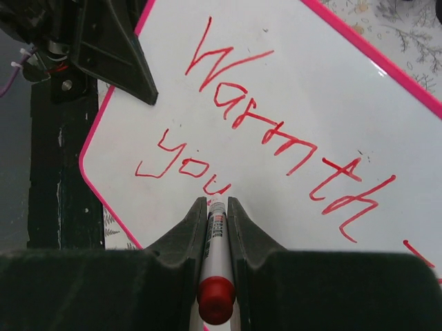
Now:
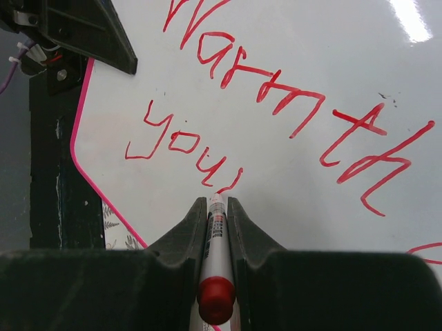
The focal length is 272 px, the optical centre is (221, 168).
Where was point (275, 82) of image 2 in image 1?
[278, 130]
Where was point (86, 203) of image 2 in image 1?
[87, 210]
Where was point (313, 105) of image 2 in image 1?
[307, 152]
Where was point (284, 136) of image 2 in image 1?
[282, 174]
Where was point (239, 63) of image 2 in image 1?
[249, 110]
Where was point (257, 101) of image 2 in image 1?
[262, 143]
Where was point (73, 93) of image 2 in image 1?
[77, 103]
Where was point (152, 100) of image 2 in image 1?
[168, 129]
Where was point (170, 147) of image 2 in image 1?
[180, 171]
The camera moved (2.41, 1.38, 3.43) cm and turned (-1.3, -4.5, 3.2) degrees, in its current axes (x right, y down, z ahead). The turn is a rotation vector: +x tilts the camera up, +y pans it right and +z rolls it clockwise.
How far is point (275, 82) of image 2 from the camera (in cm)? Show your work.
In image 1: (278, 130)
Lens distortion: small
Without the rotation = (278, 130) rotated by (1.3, 4.5, -3.2) degrees = (299, 119)
Shift in y = 119 − 82 = 37 px
Pixels from centre = 119 − 168 = -49 px
Depth = (focal length × move down − pixels from centre × move ahead) ÷ shift = (272 × 1.38 − (-49) × 3.43) ÷ 37 = (375.36 − (-168.07)) ÷ 37 = 543.43 ÷ 37 = 14.7 cm
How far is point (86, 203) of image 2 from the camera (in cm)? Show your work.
In image 1: (87, 210)
Lens distortion: small
Without the rotation = (87, 210) rotated by (1.3, 4.5, -3.2) degrees = (115, 209)
Shift in x = 115 − 86 = 29 px
Pixels from centre = 115 − 221 = -106 px
Depth = (focal length × move right − pixels from centre × move ahead) ÷ shift = (272 × 2.41 − (-106) × 3.43) ÷ 29 = (655.52 − (-363.58)) ÷ 29 = 1019.1 ÷ 29 = 35.1 cm
